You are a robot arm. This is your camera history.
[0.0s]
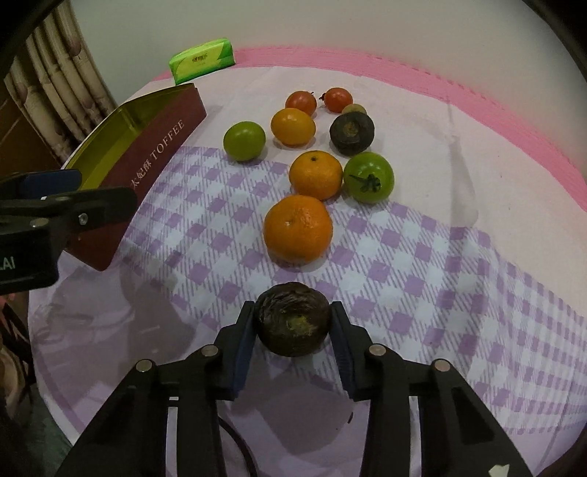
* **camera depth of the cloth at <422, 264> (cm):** 13.3
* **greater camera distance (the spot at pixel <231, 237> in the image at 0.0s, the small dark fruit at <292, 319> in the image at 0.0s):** spot at pixel <231, 237> in the image at 0.0s
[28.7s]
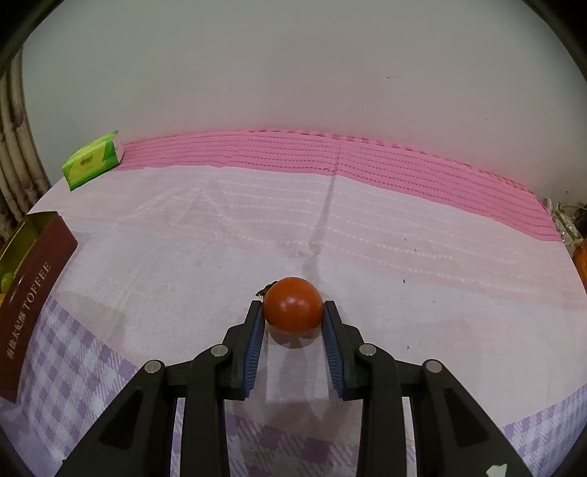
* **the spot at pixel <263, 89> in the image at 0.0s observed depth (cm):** 25.8
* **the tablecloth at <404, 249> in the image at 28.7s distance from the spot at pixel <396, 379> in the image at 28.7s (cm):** 13.8
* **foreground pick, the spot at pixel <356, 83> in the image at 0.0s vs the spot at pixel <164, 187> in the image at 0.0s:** spot at pixel <164, 187> in the image at 0.0s
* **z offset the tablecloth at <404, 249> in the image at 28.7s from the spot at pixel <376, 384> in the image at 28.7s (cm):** 11.7
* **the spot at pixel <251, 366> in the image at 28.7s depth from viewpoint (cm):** 7.8
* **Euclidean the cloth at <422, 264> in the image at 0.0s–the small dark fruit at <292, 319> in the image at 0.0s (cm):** 9.4
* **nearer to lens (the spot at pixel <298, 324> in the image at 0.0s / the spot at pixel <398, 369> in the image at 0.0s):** spot at pixel <398, 369> in the image at 0.0s
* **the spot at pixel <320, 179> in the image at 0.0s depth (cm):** 14.2
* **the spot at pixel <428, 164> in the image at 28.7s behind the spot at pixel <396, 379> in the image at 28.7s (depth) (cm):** 22.8
